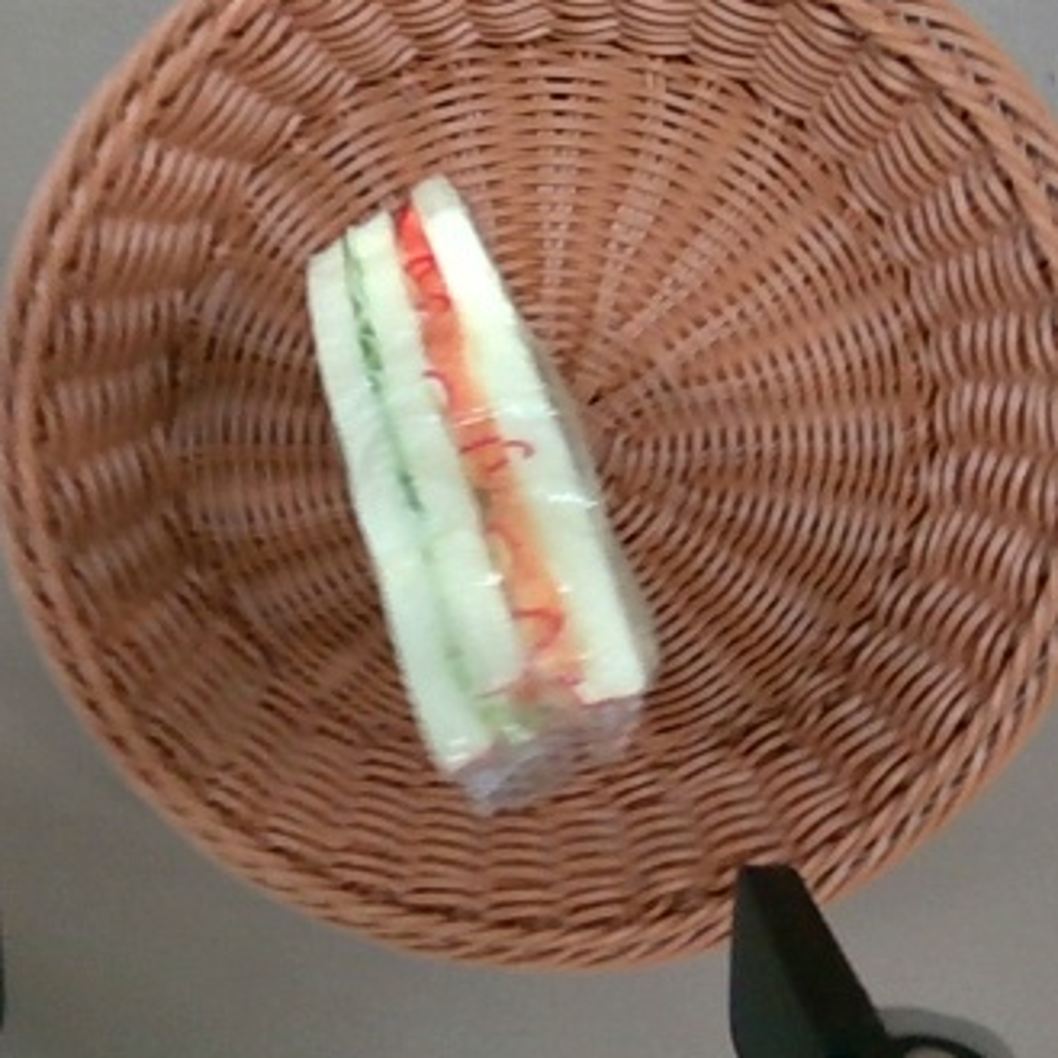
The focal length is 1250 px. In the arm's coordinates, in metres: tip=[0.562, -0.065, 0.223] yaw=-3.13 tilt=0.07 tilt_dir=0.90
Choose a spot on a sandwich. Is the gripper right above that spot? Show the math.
Sandwich: pixel (477, 483)
Spot straight below the gripper: (432, 611)
Offset right in the image ~ 0.009 m
Offset up in the image ~ 0.026 m
Image right, in the arm's axes = (cos(yaw), sin(yaw)) = (cos(-3.13), sin(-3.13)) = (-1.000, -0.012)
Image up, in the arm's axes = (-sin(yaw), cos(yaw)) = (0.012, -1.000)
Move = offset right * image right + offset up * image up = 0.009 * (-1.000, -0.012) + 0.026 * (0.012, -1.000) = (-0.009, -0.026) m
Goal = tip + move = (0.562, -0.065) + (-0.009, -0.026) = (0.553, -0.091) m
Distance to move = sqrt((-0.009)**2 + (-0.026)**2) = 0.028 m
Lined up (within 0.02 m)? 0.028 >= 0.02, so no
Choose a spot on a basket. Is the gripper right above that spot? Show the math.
Basket: pixel (847, 336)
Spot straight below the gripper: (432, 611)
Offset right in the image ~ 0.111 m
Offset up in the image ~ 0.051 m
Image right, in the arm's axes = (cos(yaw), sin(yaw)) = (cos(-3.13), sin(-3.13)) = (-1.000, -0.012)
Image up, in the arm's axes = (-sin(yaw), cos(yaw)) = (0.012, -1.000)
Move = offset right * image right + offset up * image up = 0.111 * (-1.000, -0.012) + 0.051 * (0.012, -1.000) = (-0.110, -0.052) m
Goal = tip + move = (0.562, -0.065) + (-0.110, -0.052) = (0.452, -0.117) m
Distance to move = sqrt((-0.110)**2 + (-0.052)**2) = 0.122 m
Lined up (within 0.02 m)? 0.122 >= 0.02, so no
